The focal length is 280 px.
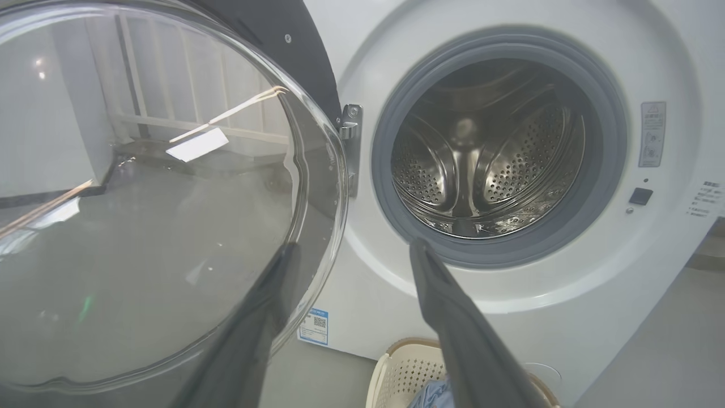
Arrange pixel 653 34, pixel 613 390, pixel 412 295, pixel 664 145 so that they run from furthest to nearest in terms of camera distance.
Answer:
pixel 613 390 > pixel 412 295 > pixel 664 145 > pixel 653 34

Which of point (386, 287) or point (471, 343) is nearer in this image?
point (471, 343)

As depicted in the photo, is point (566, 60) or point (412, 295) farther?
point (412, 295)

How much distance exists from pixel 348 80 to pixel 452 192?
49.3 cm

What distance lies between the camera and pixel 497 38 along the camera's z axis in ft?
1.06

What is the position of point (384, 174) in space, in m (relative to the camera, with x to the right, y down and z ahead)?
(0.032, -0.068, 0.427)

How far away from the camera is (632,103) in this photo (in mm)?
319

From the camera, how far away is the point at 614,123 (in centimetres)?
33.1

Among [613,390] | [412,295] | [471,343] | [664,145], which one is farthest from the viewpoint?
[613,390]

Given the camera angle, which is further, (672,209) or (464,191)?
(464,191)

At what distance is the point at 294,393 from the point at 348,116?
53.7 centimetres

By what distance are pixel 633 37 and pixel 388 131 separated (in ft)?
0.97

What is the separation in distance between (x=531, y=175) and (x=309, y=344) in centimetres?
69.7

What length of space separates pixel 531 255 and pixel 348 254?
11.58 inches

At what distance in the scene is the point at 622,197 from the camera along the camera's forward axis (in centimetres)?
36.6

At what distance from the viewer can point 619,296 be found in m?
0.41

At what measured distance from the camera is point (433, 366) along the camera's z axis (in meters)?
0.53

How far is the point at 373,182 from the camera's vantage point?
0.44 meters

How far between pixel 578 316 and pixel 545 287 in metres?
0.07

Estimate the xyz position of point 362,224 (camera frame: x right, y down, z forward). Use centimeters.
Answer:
(-0.2, 1.1, 47.6)

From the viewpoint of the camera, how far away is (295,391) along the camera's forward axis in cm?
55.9

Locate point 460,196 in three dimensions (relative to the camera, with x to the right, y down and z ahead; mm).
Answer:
(270, -60, 774)

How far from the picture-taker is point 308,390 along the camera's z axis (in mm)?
561
